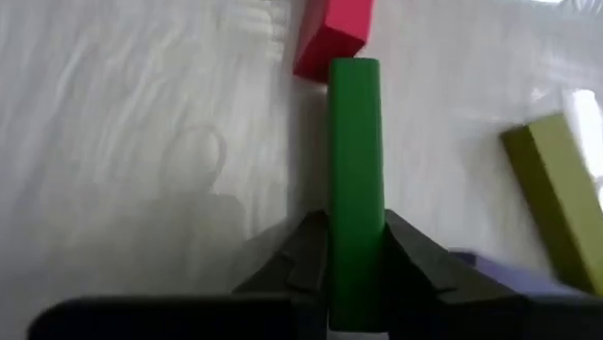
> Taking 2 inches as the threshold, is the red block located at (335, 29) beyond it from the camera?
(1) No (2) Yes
(2)
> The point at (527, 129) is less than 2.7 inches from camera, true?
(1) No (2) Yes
(1)
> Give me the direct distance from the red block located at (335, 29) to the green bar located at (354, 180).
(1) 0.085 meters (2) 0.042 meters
(2)
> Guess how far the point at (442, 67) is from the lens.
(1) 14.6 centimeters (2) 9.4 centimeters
(1)
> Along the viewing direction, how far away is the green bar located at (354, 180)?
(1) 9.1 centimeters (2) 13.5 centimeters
(1)
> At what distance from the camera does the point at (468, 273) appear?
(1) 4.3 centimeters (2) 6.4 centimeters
(2)
